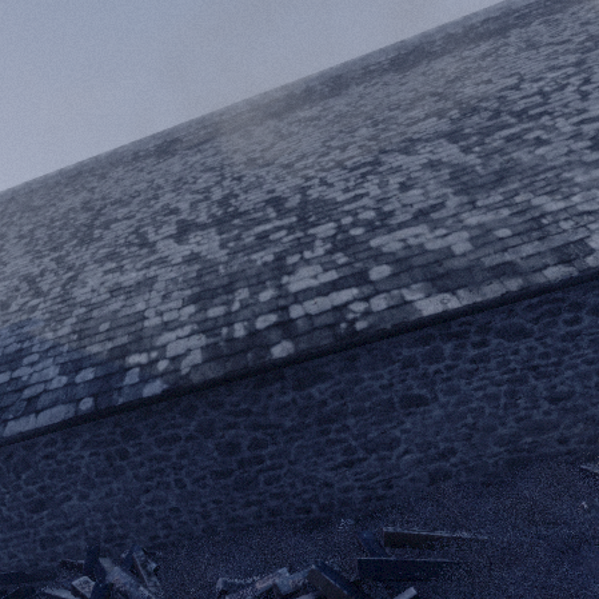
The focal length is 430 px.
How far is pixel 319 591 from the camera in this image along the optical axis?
4643 mm

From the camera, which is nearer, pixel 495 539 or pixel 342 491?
pixel 495 539

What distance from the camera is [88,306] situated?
788cm

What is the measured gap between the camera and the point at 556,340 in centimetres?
617

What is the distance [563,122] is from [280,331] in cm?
638

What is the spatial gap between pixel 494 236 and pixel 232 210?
4.94 metres

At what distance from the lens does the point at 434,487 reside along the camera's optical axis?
631 cm

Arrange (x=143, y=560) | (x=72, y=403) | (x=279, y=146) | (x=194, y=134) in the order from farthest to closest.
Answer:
1. (x=194, y=134)
2. (x=279, y=146)
3. (x=72, y=403)
4. (x=143, y=560)

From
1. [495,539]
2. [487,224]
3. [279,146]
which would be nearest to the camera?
[495,539]

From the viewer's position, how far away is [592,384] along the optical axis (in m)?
6.19

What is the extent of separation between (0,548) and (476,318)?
8.49 meters

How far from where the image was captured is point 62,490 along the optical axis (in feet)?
21.1

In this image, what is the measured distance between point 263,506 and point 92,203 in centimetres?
872

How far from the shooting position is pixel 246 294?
23.3 feet

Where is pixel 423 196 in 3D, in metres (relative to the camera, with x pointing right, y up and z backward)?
(2.11, 1.75, -7.81)

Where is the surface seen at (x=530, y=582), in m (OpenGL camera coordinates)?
(2.31, -2.86, -4.32)

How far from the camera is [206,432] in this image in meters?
6.33

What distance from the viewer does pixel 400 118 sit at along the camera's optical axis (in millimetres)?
10022

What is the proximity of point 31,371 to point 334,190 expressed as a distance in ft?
21.5

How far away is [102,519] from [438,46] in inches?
524

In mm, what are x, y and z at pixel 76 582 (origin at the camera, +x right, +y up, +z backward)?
(-3214, -4076, -5581)

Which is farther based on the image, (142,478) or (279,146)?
(279,146)

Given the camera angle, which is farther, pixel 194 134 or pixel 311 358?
pixel 194 134
